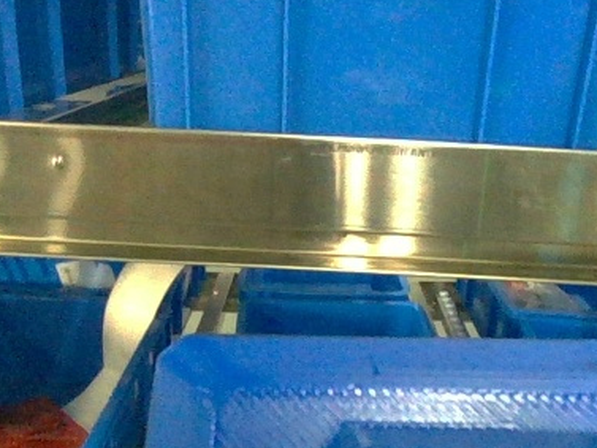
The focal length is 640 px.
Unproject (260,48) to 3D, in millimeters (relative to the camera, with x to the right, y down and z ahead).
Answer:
(-25, -114, 430)

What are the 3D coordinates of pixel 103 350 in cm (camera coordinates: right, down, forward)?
(-33.1, 21.7, 108.4)

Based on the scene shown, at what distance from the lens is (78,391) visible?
1.099 meters

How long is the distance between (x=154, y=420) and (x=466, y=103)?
0.397 metres

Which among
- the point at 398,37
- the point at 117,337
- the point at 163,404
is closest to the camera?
the point at 163,404

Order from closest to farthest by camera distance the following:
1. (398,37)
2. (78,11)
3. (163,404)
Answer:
1. (163,404)
2. (398,37)
3. (78,11)

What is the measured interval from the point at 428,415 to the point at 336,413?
1.1 centimetres

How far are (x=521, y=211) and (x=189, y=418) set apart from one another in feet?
1.321

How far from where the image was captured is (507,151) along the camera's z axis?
42.1 centimetres

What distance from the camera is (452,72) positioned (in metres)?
0.431

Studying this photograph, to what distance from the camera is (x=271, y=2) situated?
420 mm

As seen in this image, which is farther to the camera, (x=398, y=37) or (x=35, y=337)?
(x=35, y=337)

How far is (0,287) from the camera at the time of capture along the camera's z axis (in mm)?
1105

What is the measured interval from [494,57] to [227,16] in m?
0.176

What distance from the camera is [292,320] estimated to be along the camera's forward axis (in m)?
1.114

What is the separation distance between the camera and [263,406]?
7.9 centimetres

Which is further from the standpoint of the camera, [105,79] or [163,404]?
[105,79]

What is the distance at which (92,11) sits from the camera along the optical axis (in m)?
0.660

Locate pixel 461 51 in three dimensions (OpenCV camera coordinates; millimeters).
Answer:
(107, -113, 427)

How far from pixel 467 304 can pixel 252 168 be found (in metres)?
1.112

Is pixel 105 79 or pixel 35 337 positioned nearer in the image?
pixel 105 79

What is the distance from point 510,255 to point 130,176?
0.888 feet

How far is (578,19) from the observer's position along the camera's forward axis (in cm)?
41.9
